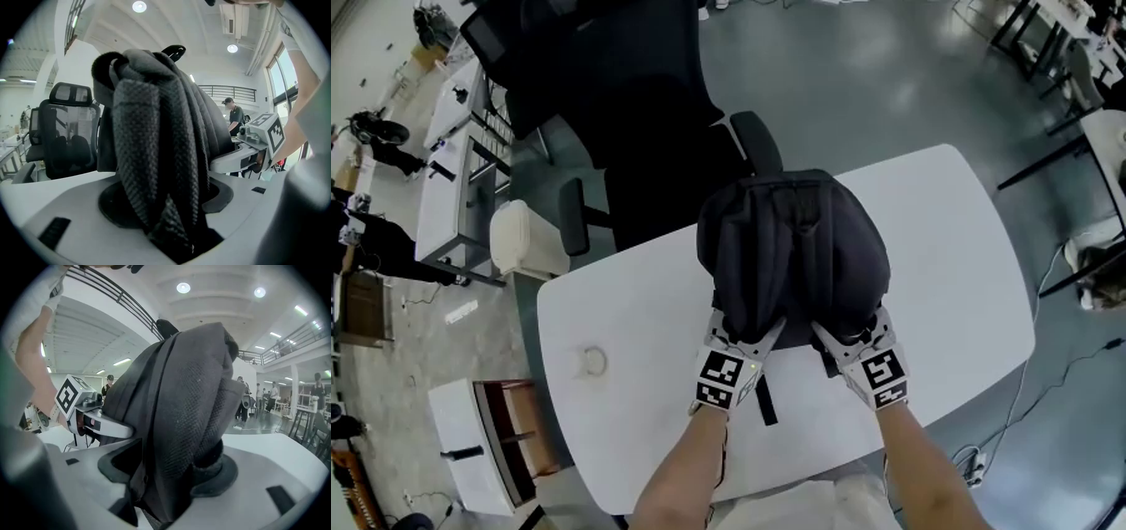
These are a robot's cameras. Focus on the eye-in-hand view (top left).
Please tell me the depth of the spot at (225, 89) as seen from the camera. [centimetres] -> 328.6 cm
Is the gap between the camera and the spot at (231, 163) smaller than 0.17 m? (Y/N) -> Y
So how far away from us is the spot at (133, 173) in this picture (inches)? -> 2.4 in
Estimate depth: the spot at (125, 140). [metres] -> 0.063 m
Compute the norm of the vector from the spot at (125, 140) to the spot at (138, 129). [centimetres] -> 1.6 cm
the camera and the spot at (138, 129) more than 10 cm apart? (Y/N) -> N
